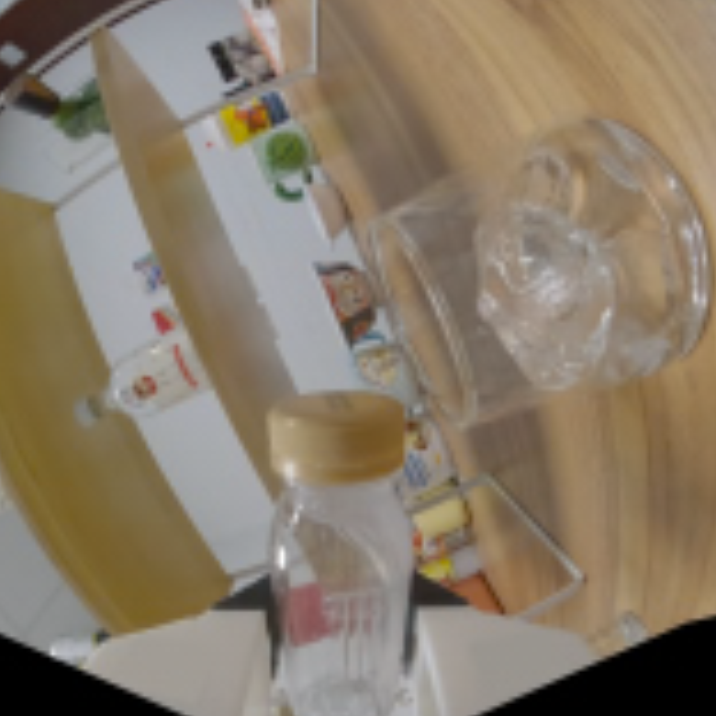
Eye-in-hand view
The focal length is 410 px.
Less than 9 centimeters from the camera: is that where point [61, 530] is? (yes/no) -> no
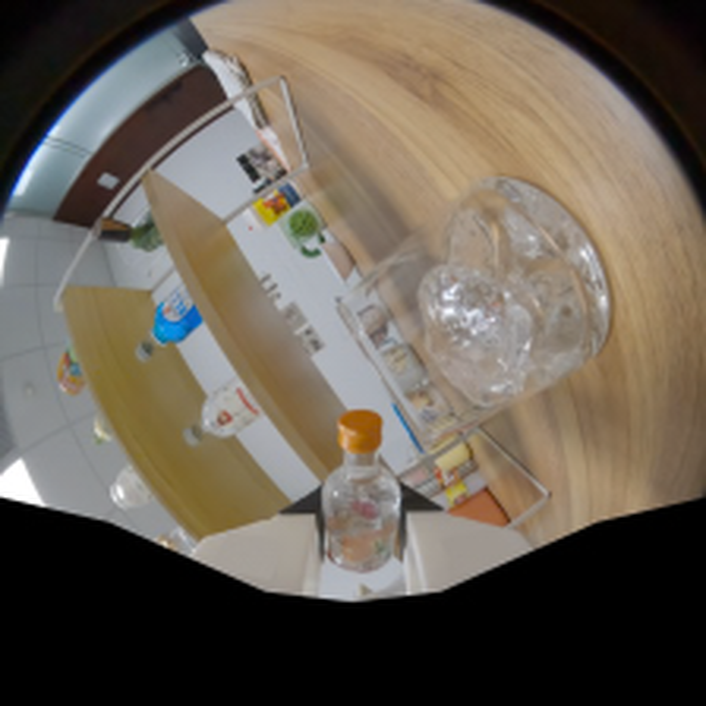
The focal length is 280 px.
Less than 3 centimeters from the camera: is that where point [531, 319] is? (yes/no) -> no
